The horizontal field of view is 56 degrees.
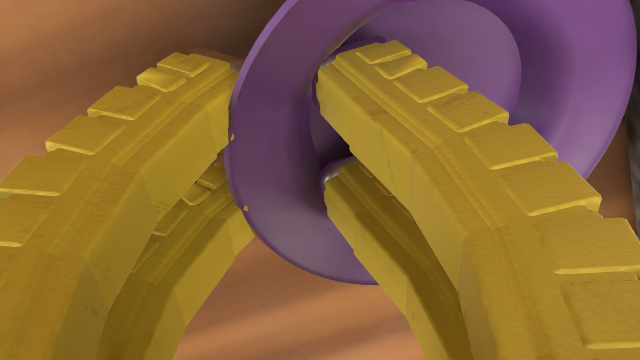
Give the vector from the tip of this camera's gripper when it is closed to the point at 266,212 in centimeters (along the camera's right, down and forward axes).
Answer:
(-0.6, 1.9, -0.1)

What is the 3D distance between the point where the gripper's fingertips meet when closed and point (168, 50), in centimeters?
3.6

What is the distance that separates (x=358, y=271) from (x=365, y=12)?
73 millimetres

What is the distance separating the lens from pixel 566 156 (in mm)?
159

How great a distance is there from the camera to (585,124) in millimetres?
154

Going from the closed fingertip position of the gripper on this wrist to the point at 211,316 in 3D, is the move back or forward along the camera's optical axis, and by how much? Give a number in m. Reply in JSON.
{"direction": "forward", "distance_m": 0.064}

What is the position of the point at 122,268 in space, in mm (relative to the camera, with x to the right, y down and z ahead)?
(-32, 14, 98)

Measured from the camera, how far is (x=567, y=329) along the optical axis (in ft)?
0.23

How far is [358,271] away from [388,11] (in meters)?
0.07

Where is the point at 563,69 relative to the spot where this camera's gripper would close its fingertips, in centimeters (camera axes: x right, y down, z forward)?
(6.5, -1.6, -0.1)

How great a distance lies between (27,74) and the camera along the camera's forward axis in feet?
0.48

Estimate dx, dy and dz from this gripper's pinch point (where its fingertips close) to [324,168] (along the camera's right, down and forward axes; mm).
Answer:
(8, 8, 4)

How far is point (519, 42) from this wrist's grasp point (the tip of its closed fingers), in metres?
0.06

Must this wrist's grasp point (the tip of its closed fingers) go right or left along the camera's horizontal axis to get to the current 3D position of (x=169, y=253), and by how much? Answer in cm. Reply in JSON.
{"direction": "left", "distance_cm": 2.5}

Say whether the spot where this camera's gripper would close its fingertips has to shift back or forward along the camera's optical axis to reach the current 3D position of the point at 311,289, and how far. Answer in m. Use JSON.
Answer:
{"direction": "forward", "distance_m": 0.060}

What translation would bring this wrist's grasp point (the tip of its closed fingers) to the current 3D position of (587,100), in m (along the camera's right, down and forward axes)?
(0.073, -0.009, 0.003)

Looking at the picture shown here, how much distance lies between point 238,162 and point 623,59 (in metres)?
0.09

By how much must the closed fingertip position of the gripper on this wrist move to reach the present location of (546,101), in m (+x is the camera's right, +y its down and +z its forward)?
(0.064, -0.009, 0.007)

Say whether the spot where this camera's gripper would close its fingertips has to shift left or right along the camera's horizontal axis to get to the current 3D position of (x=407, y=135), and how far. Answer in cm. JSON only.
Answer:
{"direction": "right", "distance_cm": 2.2}

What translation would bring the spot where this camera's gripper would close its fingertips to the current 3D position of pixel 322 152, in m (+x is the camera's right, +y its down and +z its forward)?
(0.008, 0.004, 0.008)
